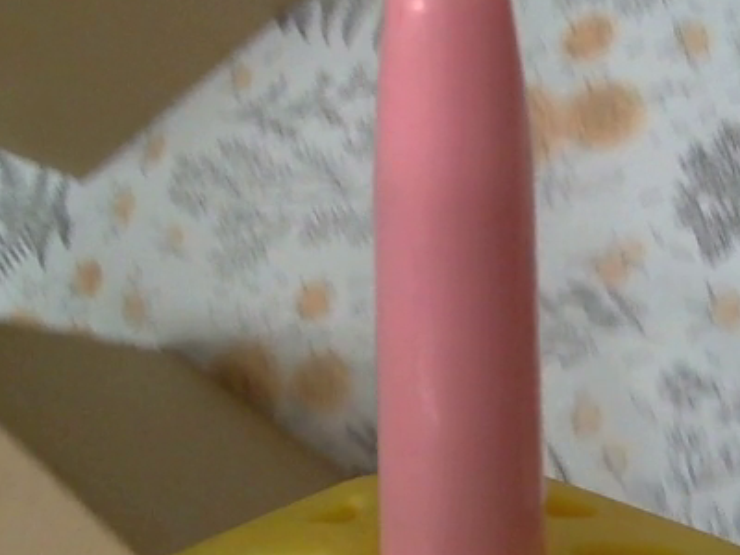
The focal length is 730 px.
What distance separates the spot at [32, 37] from the camera? Reply in plain English. Somewhere near 32.3 centimetres.
In terms of distance to the camera, which is greater: the spot at [241, 261] or the spot at [668, 530]? Reply in plain English. My answer is the spot at [241, 261].
which is deeper the spot at [657, 197] or the spot at [204, 148]
Reply in plain English. My answer is the spot at [204, 148].
Depth to the spot at [431, 291], please. Reply in plain English. Approximately 5.1 centimetres.
Measure the spot at [241, 261] to the spot at [668, 530], straight line. Reply in plain English. About 31.0 centimetres apart.
Camera-to-spot at [374, 396] range? Reply in plain English. That's 32.5 centimetres.
